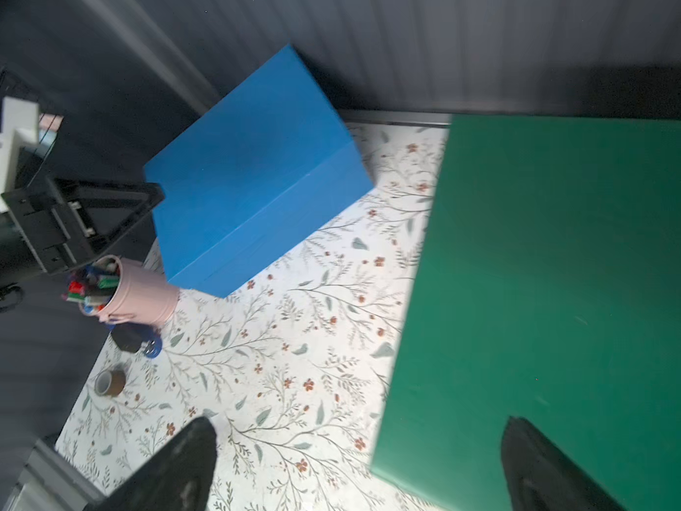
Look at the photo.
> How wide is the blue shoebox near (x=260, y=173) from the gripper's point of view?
13.1 in
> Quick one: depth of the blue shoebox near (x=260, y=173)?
19.6 in
